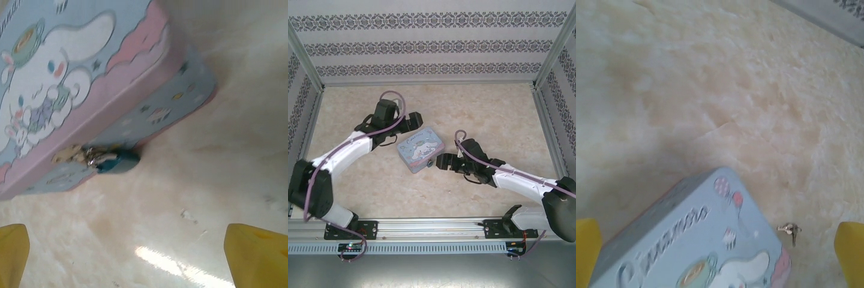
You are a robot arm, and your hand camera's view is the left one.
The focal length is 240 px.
Q: how far left or right do the fingers have to go to be in line with the blue-teal padlock at (117, 161)
Use metres. Use signs: + is right.
A: -0.006
Q: The blue-teal padlock at (117, 161): how far in front of the fingers, along the direction the hand points? Use metres.
A: 0.074
